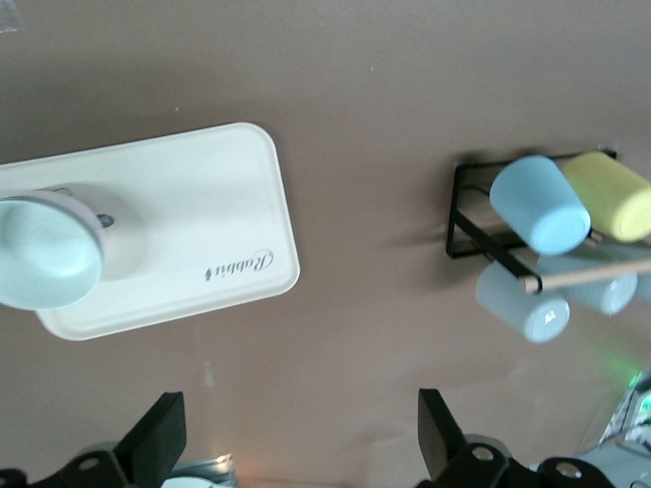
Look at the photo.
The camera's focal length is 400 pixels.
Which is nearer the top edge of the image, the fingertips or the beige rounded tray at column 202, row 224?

The beige rounded tray at column 202, row 224 is closer to the top edge than the fingertips.

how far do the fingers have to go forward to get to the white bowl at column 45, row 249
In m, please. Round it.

0.25 meters forward.

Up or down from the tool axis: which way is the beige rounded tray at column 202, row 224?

Shift up.

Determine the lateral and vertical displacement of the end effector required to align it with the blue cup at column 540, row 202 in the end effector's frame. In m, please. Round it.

Shift 0.21 meters to the right and 0.09 meters up.

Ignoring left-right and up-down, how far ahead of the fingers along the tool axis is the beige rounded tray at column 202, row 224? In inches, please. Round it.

Still 12 inches.

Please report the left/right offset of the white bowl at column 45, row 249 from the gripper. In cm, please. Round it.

I'd say 29 centimeters to the left.

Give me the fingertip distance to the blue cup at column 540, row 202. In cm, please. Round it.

That's about 31 centimeters.

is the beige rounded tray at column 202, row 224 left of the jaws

yep

